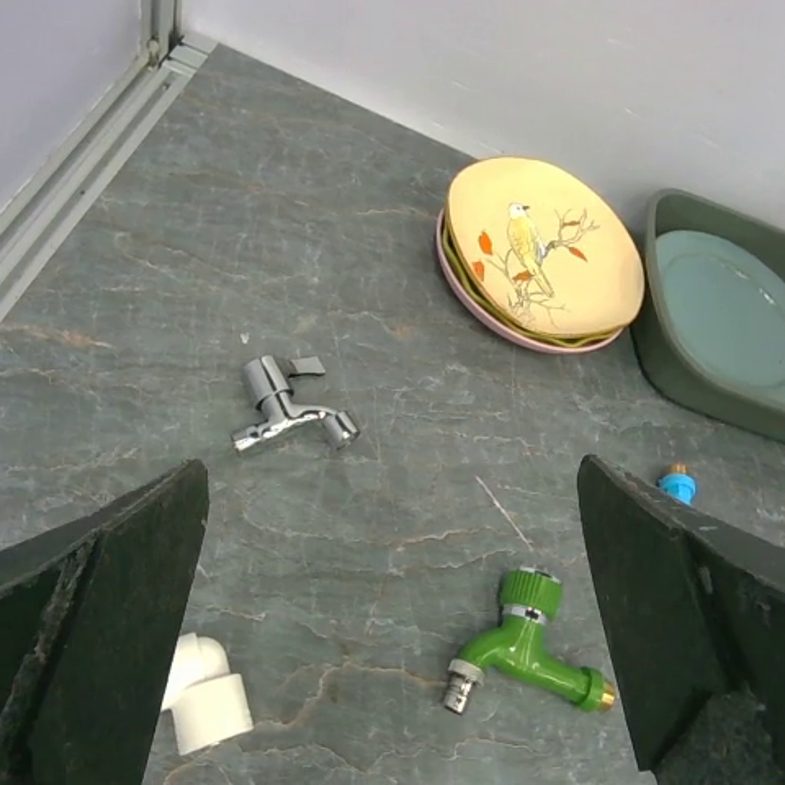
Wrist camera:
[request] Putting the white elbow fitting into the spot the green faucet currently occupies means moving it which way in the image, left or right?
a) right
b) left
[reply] a)
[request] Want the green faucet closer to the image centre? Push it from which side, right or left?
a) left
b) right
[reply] b)
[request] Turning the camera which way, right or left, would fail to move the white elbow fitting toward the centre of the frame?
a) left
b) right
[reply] b)
